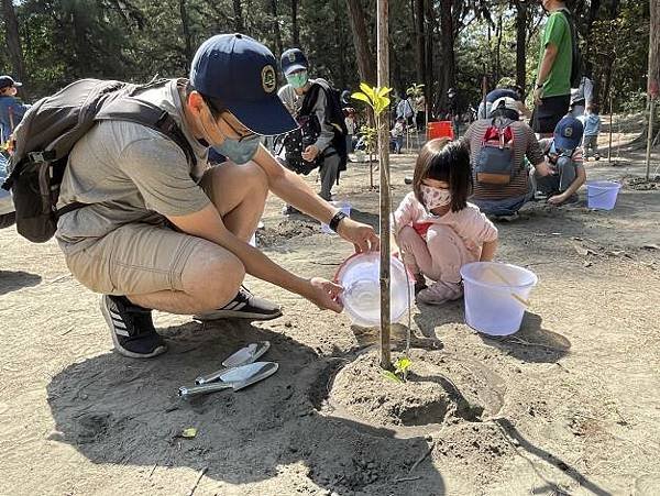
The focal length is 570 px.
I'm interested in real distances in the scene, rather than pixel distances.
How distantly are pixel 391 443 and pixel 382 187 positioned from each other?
33.6 inches

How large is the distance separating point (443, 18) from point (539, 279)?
18354mm

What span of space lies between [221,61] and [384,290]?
3.26 ft

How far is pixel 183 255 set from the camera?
7.20ft

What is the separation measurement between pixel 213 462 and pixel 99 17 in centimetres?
2937

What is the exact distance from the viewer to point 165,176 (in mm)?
2035

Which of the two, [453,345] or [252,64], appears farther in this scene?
[453,345]

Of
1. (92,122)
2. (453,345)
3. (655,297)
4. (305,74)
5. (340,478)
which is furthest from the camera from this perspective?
(305,74)

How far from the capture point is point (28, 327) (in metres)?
2.97

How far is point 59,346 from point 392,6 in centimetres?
1908

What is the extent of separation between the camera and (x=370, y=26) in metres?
25.1

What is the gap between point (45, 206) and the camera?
2369 millimetres

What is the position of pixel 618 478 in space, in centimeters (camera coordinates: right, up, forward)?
(87, -69, 172)

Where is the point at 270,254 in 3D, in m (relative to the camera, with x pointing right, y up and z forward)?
(-0.44, -0.05, 4.19)

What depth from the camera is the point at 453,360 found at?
2.48 metres

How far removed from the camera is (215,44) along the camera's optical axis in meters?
2.01

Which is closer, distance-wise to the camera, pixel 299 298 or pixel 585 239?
pixel 299 298

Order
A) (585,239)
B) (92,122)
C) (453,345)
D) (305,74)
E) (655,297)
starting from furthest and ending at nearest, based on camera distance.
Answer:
(305,74)
(585,239)
(655,297)
(453,345)
(92,122)

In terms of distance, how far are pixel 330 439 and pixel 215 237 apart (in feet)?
2.86

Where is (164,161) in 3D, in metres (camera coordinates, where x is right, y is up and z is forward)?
(-0.59, 0.31, 2.04)

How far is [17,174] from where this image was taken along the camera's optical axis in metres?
2.28

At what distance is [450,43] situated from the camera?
19.9 meters

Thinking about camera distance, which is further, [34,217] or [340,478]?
[34,217]
